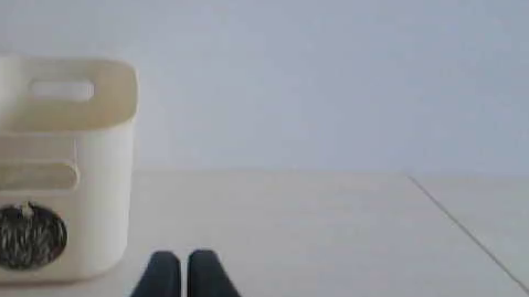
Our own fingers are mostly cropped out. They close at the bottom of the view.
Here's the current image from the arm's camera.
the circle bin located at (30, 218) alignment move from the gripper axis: Left: 13 cm / down: 14 cm
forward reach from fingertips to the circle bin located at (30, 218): 30 cm
